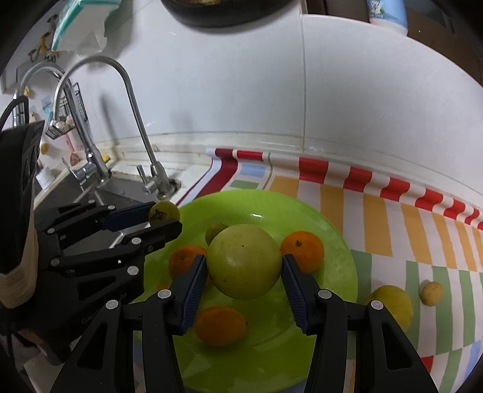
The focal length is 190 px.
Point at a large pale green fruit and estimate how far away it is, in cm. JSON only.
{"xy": [244, 258], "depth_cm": 9.8}
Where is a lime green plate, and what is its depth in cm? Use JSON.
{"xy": [272, 358], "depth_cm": 10.4}
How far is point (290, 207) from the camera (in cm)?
21.0
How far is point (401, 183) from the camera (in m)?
0.20
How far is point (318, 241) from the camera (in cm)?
15.1
